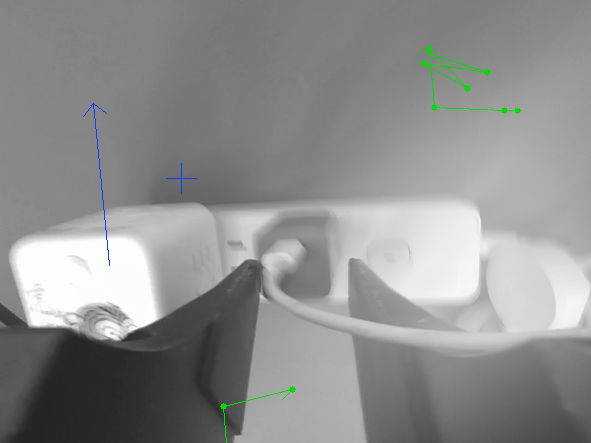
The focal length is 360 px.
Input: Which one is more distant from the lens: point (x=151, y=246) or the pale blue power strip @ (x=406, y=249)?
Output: pale blue power strip @ (x=406, y=249)
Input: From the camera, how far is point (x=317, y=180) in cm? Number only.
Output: 18.4
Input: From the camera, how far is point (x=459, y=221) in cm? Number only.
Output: 14.9
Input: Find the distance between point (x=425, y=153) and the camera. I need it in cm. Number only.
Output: 17.1
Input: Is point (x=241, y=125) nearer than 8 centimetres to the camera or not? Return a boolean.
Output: False
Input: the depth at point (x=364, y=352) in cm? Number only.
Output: 10.8
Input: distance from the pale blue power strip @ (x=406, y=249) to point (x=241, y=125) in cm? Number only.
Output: 10.2
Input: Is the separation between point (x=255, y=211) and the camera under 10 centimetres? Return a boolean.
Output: False
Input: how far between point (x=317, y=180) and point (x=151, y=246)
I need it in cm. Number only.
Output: 9.2
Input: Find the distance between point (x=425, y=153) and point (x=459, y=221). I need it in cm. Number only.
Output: 4.0
